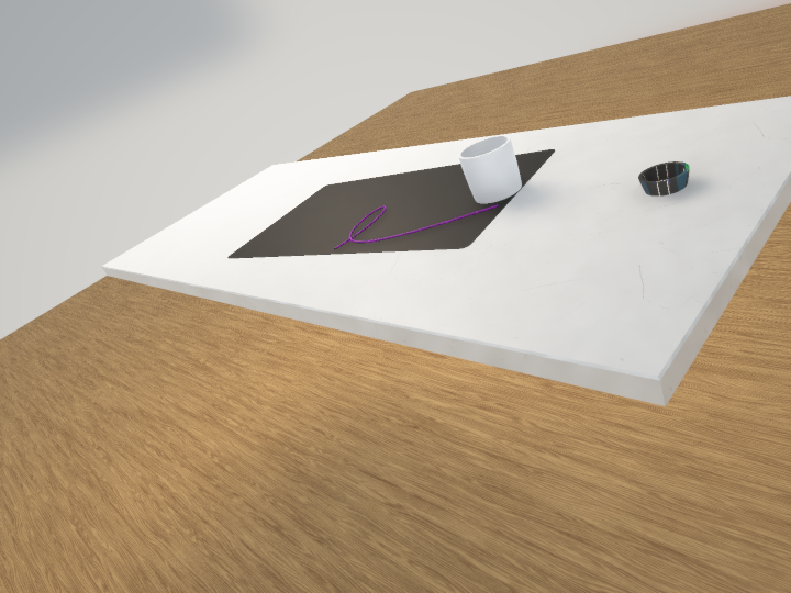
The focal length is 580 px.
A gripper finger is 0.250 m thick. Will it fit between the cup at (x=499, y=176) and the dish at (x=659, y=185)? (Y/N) N
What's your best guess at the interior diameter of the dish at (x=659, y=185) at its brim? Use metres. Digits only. 0.045
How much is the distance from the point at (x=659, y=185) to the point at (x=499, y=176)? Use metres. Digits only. 0.217
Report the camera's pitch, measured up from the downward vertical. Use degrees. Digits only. 64
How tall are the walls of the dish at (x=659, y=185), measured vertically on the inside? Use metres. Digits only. 0.015
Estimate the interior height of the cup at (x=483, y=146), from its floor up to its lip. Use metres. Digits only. 0.066
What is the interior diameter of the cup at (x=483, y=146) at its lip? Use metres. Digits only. 0.068
